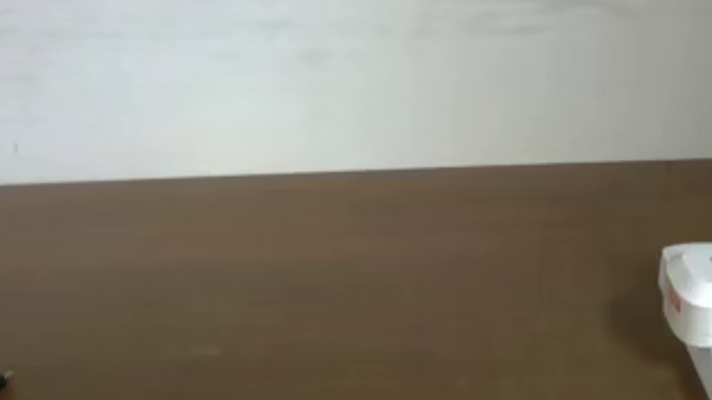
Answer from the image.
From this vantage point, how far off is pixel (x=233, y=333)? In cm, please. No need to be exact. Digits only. 43
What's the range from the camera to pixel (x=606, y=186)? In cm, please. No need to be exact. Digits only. 57
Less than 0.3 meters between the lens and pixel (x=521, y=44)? No.
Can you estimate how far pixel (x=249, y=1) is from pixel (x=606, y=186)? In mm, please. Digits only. 315
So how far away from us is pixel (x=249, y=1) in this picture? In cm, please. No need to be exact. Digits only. 59
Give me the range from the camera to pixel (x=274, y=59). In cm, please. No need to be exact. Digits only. 61
